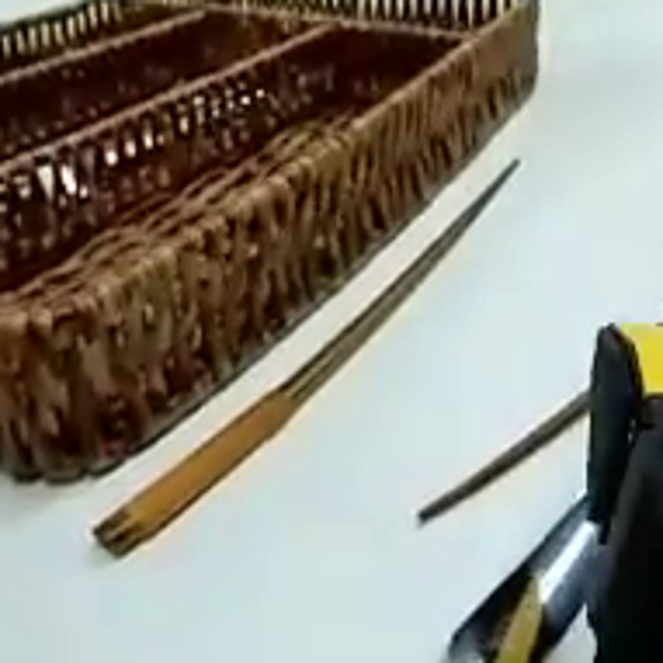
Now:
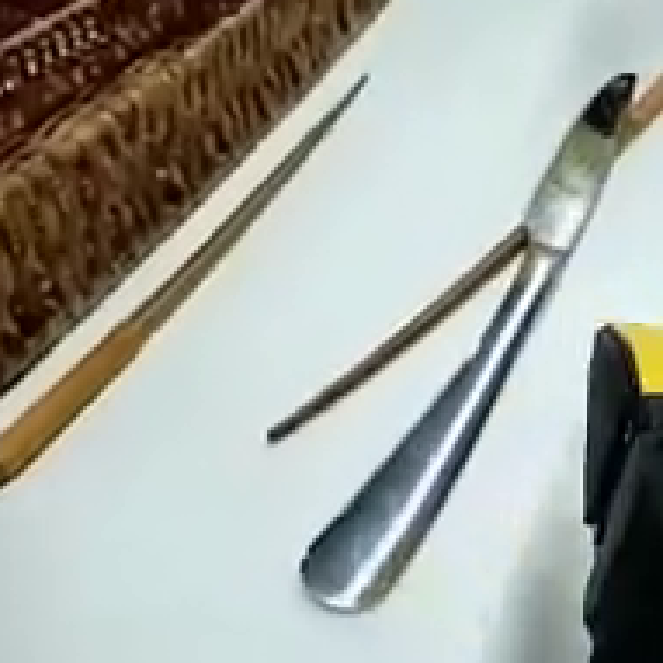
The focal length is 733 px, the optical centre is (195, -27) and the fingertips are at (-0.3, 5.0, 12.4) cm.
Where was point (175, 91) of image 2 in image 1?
[343, 161]
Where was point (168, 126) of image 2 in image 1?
[332, 196]
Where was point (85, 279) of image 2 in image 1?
[235, 343]
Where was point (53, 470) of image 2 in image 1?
[190, 534]
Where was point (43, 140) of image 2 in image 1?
[190, 199]
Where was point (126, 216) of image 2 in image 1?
[282, 284]
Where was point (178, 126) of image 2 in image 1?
[341, 197]
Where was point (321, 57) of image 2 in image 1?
[472, 141]
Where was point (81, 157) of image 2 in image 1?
[253, 219]
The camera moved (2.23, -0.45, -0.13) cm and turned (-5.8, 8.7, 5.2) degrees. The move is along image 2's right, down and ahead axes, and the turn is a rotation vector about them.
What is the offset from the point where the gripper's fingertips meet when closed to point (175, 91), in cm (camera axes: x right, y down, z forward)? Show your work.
Same point in image 1: (343, 161)
Lens distortion: too large to triangulate
Depth ≈ 22.6 cm
Right of the camera = (x - centre x) * depth / focal length = (175 - 195) * 22.6 / 733 = -0.6 cm
Down from the camera = (y - centre y) * depth / focal length = (91 - (-27)) * 22.6 / 733 = 3.6 cm
Offset = (right, down, depth) - fingertips = (-0.6, 3.6, 22.6) - (-0.3, 5.0, 12.4) = (-0.3, -1.4, 10.2) cm
Between the fingers? no
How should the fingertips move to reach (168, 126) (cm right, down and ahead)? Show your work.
Same point in image 1: (332, 196)
Lens distortion: too large to triangulate
Depth ≈ 22.5 cm
Right of the camera = (x - centre x) * depth / focal length = (168 - 195) * 22.5 / 733 = -0.8 cm
Down from the camera = (y - centre y) * depth / focal length = (126 - (-27)) * 22.5 / 733 = 4.7 cm
Offset = (right, down, depth) - fingertips = (-0.8, 4.7, 22.5) - (-0.3, 5.0, 12.4) = (-0.5, -0.3, 10.1) cm
Between the fingers? no
